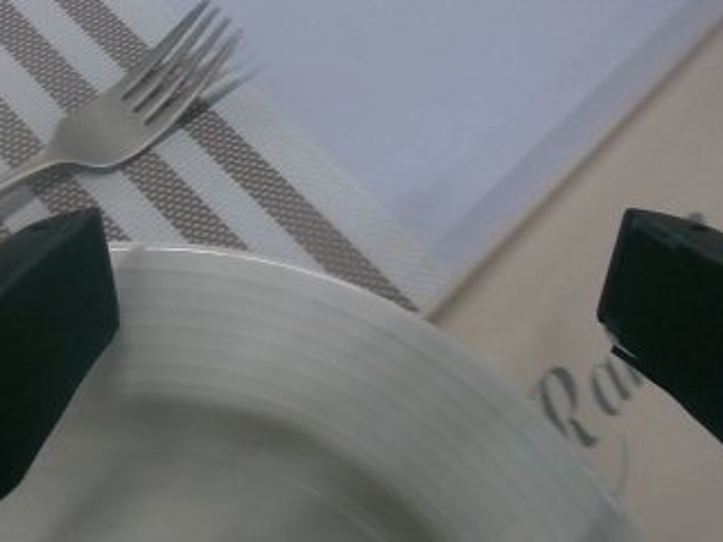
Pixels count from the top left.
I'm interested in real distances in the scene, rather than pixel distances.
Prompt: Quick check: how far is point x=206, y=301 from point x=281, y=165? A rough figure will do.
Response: Approximately 0.06 m.

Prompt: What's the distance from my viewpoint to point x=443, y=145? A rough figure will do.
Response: 0.16 m.

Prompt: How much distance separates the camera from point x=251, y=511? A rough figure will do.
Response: Roughly 0.11 m from the viewpoint.

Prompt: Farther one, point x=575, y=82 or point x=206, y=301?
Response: Farther: point x=575, y=82

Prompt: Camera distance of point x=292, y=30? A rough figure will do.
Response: 0.17 m from the camera.

